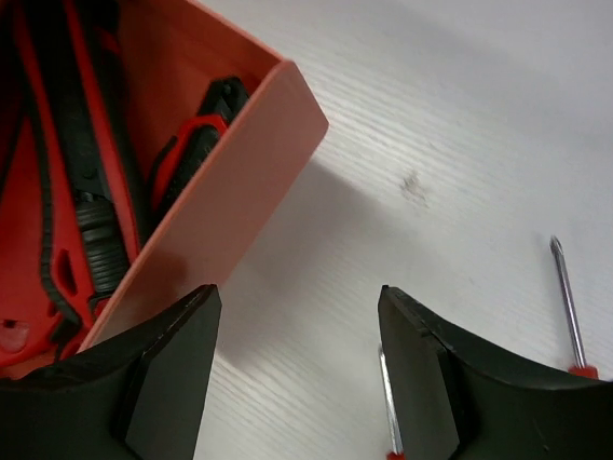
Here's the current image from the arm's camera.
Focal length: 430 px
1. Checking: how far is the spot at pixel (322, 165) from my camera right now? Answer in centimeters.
About 25 centimeters.
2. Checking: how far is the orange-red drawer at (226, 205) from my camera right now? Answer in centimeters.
About 15 centimeters.
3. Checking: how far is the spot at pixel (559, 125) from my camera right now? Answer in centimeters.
About 22 centimeters.
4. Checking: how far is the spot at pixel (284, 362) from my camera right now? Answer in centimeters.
About 25 centimeters.
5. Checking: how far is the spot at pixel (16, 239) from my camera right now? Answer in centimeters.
About 19 centimeters.
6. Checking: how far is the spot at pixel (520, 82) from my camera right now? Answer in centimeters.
About 22 centimeters.
